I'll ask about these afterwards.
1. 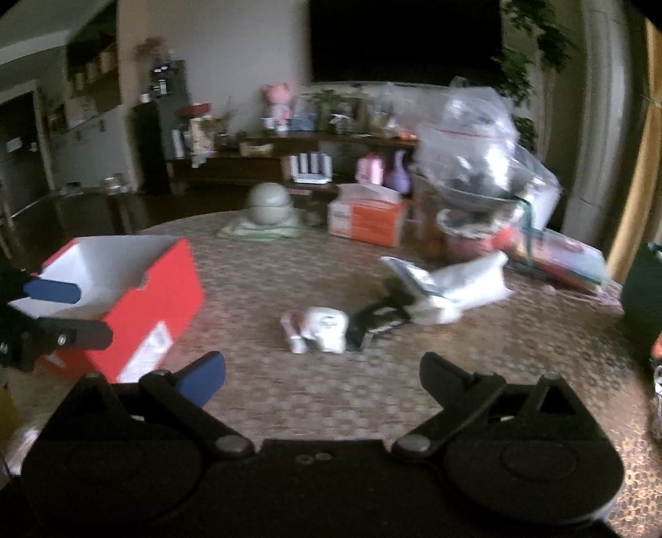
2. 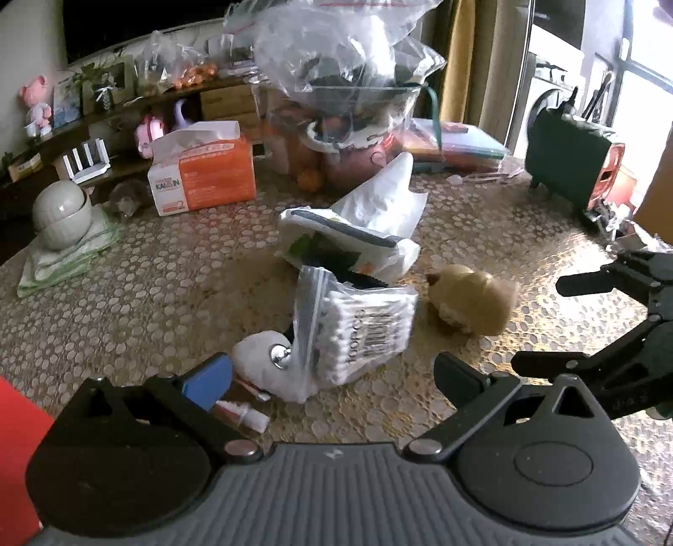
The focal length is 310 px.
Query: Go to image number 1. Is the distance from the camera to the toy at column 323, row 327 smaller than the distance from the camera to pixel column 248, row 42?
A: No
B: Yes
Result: B
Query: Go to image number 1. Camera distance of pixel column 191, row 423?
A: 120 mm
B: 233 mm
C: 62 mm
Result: C
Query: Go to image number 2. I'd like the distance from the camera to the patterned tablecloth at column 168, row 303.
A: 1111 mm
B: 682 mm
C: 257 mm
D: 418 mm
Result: C
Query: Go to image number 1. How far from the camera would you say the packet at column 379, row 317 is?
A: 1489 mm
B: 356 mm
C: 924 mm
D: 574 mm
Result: B
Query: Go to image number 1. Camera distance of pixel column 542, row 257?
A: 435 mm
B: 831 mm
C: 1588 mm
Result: A
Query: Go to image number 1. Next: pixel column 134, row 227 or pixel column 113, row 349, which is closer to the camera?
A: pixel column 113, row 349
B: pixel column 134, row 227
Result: A
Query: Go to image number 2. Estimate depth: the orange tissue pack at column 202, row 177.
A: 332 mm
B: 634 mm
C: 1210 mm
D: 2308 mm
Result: A
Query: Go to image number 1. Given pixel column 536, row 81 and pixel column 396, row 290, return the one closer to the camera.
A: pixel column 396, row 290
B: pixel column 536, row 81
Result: A
